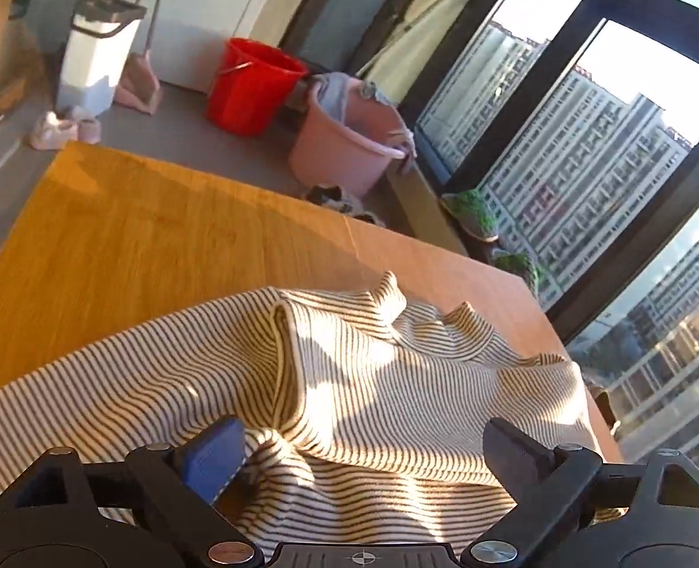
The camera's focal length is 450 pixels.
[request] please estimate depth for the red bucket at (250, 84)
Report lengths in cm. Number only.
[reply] 154.9
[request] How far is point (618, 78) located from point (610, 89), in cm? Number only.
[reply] 4.6
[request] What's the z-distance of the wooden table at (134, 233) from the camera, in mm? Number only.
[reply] 275
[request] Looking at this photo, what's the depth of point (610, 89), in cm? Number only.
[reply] 109.9
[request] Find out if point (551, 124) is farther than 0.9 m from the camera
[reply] yes
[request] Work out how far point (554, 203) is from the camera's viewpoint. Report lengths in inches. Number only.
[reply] 48.8
